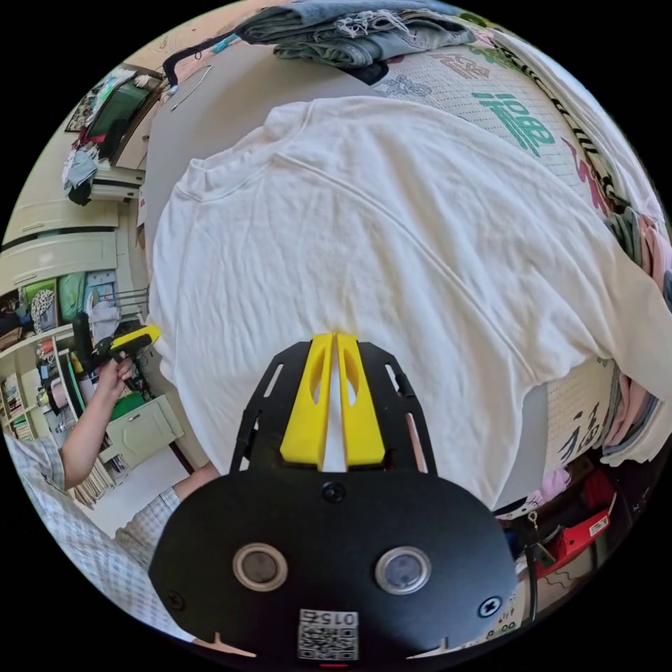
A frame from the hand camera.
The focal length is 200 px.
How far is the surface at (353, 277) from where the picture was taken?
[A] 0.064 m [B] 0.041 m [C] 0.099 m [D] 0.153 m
[D]
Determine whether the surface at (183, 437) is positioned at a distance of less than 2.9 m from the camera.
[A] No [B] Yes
[B]
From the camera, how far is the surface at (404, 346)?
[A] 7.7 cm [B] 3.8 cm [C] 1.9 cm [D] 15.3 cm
[D]
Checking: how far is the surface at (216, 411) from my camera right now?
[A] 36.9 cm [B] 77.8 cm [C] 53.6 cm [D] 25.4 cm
[D]
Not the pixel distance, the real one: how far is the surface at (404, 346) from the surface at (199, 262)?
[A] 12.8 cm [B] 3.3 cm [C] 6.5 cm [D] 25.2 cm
[D]
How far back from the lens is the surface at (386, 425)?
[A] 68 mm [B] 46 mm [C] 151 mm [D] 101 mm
[A]
